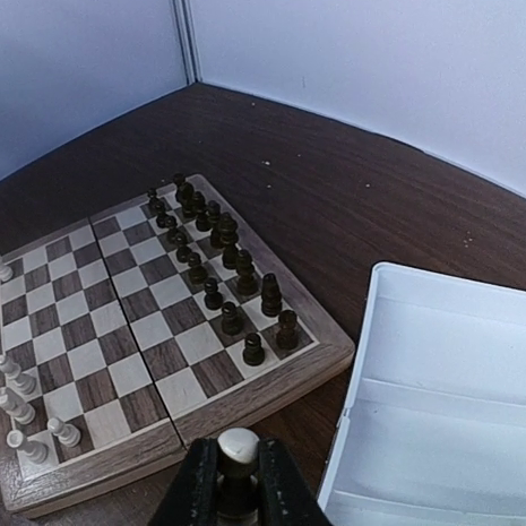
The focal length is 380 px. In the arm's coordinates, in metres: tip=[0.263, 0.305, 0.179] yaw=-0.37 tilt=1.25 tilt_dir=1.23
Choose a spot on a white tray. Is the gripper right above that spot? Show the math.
White tray: pixel (464, 430)
Spot straight below the gripper: (238, 457)
Offset right in the image ≈ 0.149 m
Offset up in the image ≈ 0.047 m
Image right, in the arm's axes = (cos(yaw), sin(yaw)) = (cos(-0.37), sin(-0.37)) = (0.932, -0.362)
Image up, in the arm's axes = (-sin(yaw), cos(yaw)) = (0.362, 0.932)
Move = offset right × image right + offset up × image up = 0.149 × (0.932, -0.362) + 0.047 × (0.362, 0.932) = (0.156, -0.010) m
Goal = tip + move = (0.263, 0.305) + (0.156, -0.010) = (0.419, 0.295) m
Distance to move = √(0.156² + (-0.010)²) = 0.156 m
Lined up (within 0.02 m)? 0.156 ≥ 0.02, so no
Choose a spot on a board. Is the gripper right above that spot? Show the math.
Board: pixel (98, 313)
Spot straight below the gripper: (238, 457)
Offset right in the image ≈ -0.134 m
Offset up in the image ≈ 0.169 m
Image right, in the arm's axes = (cos(yaw), sin(yaw)) = (cos(-0.37), sin(-0.37)) = (0.932, -0.362)
Image up, in the arm's axes = (-sin(yaw), cos(yaw)) = (0.362, 0.932)
Move = offset right × image right + offset up × image up = -0.134 × (0.932, -0.362) + 0.169 × (0.362, 0.932) = (-0.064, 0.206) m
Goal = tip + move = (0.263, 0.305) + (-0.064, 0.206) = (0.199, 0.511) m
Distance to move = √((-0.064)² + 0.206²) = 0.216 m
Lined up (within 0.02 m)? 0.216 ≥ 0.02, so no
